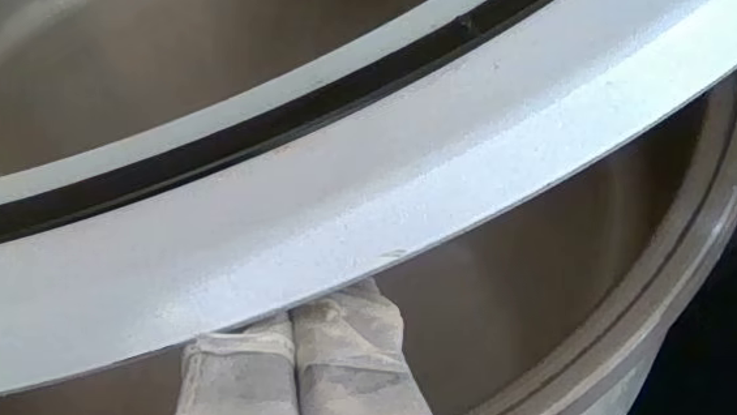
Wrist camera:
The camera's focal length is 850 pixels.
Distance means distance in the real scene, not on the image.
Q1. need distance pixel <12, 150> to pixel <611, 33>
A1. approx. 29 cm

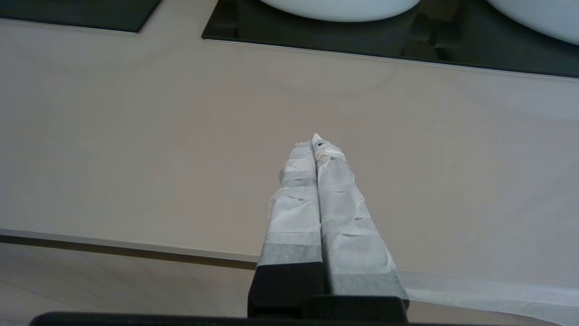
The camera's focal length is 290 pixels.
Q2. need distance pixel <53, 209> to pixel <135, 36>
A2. approx. 24 cm

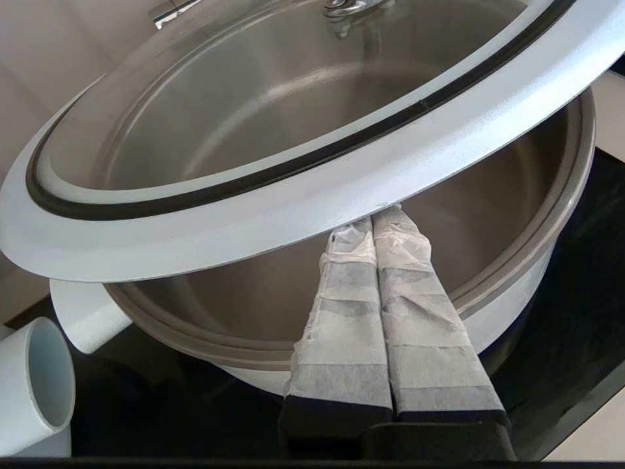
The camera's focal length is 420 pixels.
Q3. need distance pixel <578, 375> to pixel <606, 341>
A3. approx. 3 cm

